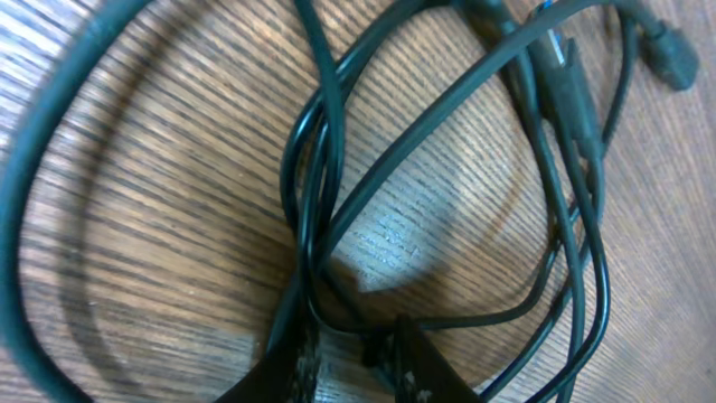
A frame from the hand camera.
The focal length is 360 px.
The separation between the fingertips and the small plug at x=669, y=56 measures 13 centimetres.
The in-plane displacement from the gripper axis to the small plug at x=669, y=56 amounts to 10 centimetres to the right and 6 centimetres up.
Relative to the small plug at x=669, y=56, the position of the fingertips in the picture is lower.
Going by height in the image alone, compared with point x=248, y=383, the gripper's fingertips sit higher.
